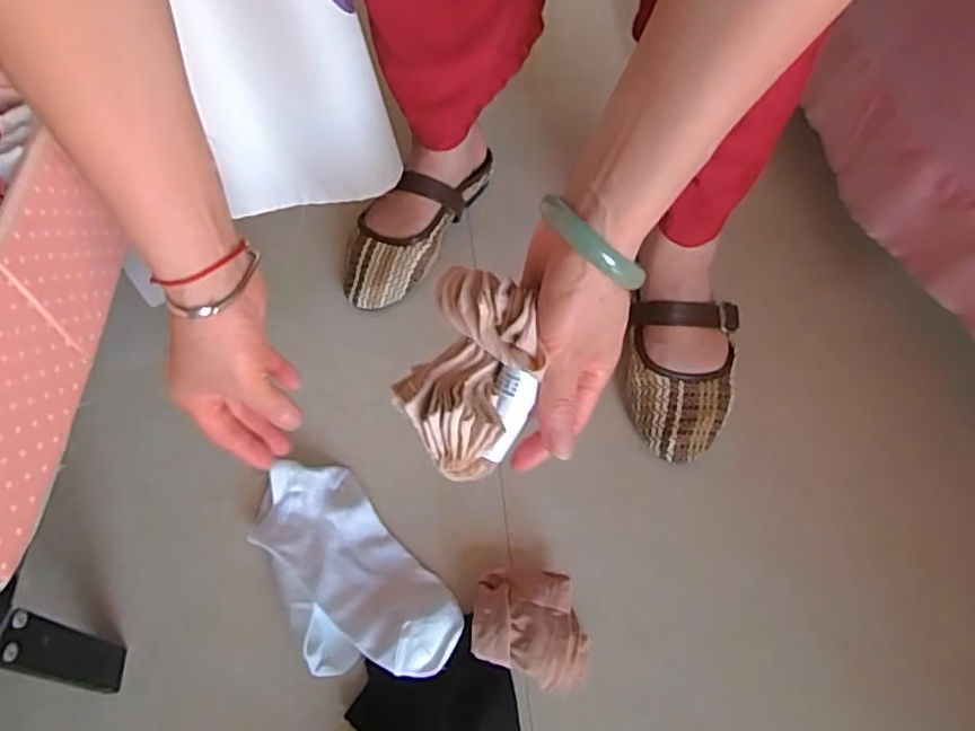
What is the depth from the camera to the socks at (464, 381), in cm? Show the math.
Edge pixels: (522, 286), (439, 473)
Actual size parallel to the image plane ~ 10.9 cm
Size in pixels = sqrt((522 - 439)**2 + (473 - 286)**2) = 205 px
Focal length ~ 650 px
Distance from the camera = focal length * actual size / size in pixels = 650 * 10.9 / 205 = 34.6 cm
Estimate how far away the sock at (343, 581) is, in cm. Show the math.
Edge pixels: (298, 462), (397, 676)
Actual size parallel to the image plane ~ 17.9 cm
Size in pixels = sqrt((397 - 298)**2 + (676 - 462)**2) = 236 px
Distance from the camera = focal length * actual size / size in pixels = 650 * 17.9 / 236 = 49.3 cm
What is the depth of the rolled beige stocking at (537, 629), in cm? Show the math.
Edge pixels: (545, 570), (545, 689)
Actual size parallel to the image plane ~ 8.5 cm
Size in pixels = 689 - 570 = 119 px
Distance from the camera = focal length * actual size / size in pixels = 650 * 8.5 / 119 = 46.4 cm
